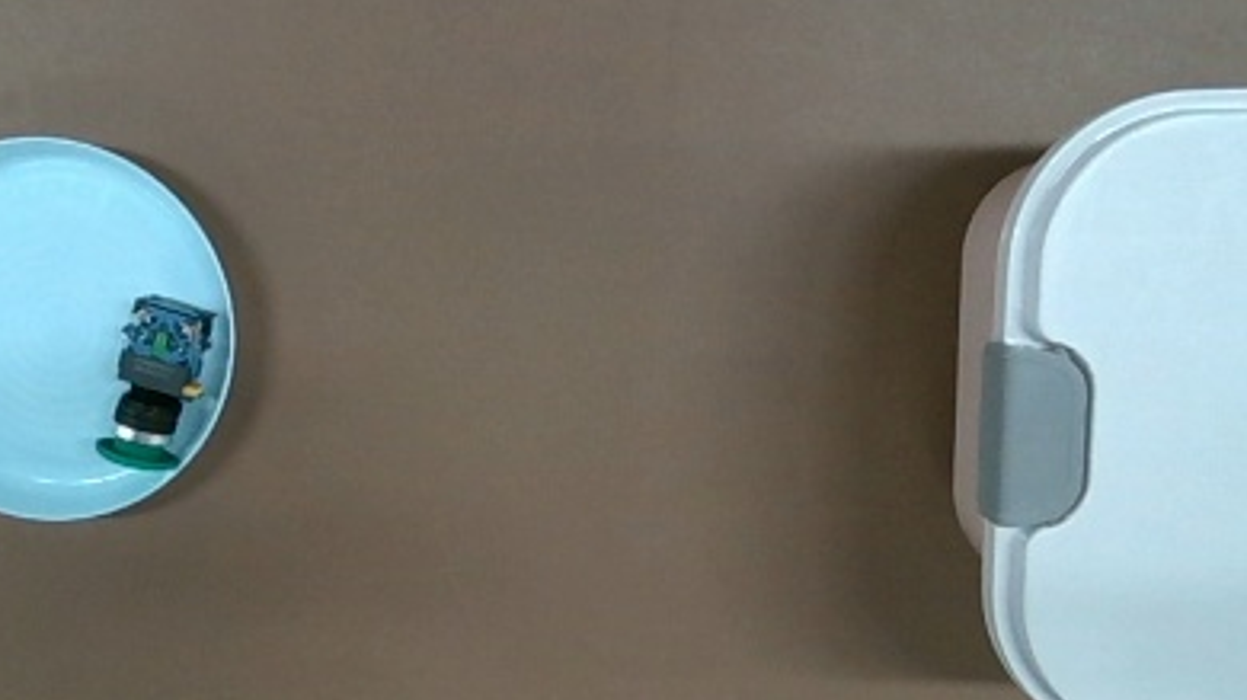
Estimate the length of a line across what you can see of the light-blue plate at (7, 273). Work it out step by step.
True span ~ 18.5 cm
Edges: (46, 139), (46, 519)
Span in pixels = 519 - 139 = 380 px
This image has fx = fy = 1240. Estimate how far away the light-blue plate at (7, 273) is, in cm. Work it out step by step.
Distance = focal length * true span / span in pixels = 1240 * 18.5 / 380 = 60.4 cm
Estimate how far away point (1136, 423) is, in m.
0.427
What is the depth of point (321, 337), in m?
0.601
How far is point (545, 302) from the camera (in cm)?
59.1
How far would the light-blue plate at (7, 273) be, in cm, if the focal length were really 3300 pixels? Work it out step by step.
Distance = focal length * true span / span in pixels = 3300 * 18.5 / 380 = 160.7 cm
